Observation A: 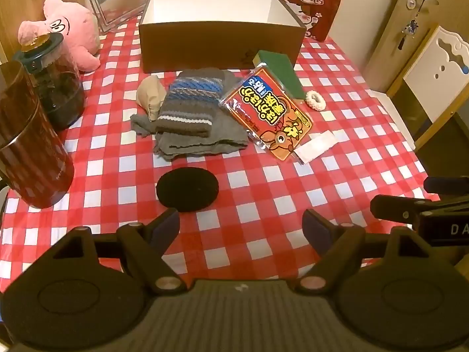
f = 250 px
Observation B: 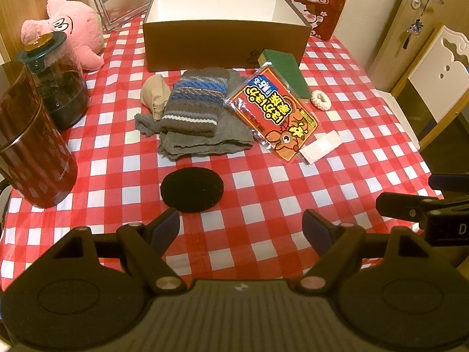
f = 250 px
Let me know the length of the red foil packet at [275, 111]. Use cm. 15 centimetres
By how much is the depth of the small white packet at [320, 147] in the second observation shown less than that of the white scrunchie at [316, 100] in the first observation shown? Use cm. 10 centimetres
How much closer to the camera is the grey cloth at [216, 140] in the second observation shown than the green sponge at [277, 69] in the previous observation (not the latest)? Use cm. 8 centimetres
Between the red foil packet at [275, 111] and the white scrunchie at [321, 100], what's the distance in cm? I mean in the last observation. 13 centimetres
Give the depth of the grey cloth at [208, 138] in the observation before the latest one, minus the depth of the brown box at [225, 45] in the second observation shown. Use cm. -10 centimetres
